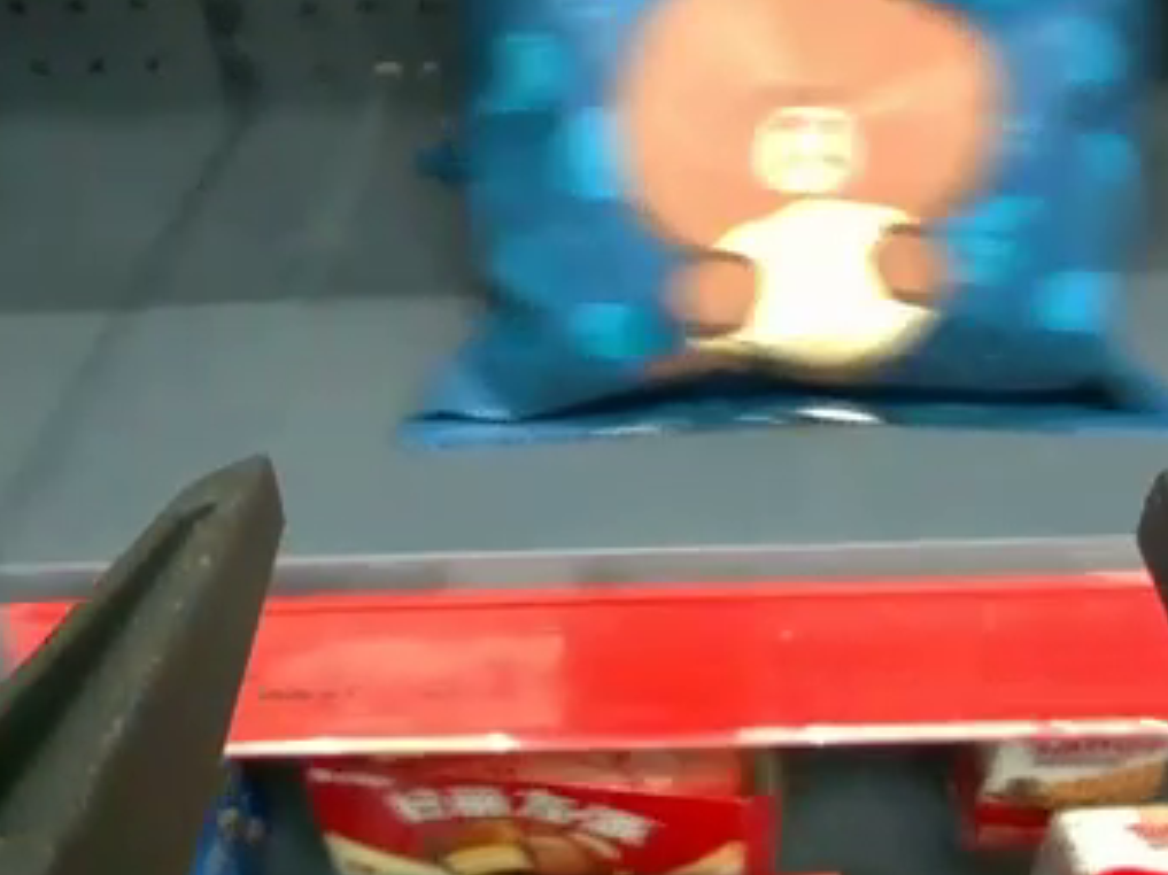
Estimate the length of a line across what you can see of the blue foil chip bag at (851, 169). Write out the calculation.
Real span ~ 18.5 cm
Opposite edges: (460, 179), (1139, 163)
Span in the image = sqrt((1139 - 460)**2 + (179 - 163)**2) = 679 px
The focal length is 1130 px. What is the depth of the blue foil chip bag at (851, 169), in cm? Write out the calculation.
Distance from the camera = focal length * real span / span in the image = 1130 * 18.5 / 679 = 30.8 cm
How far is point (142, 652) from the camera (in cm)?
9.3
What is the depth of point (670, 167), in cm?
28.2
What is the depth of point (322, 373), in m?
0.342
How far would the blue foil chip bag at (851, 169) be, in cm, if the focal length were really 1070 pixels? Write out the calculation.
Distance from the camera = focal length * real span / span in the image = 1070 * 18.5 / 679 = 29.2 cm
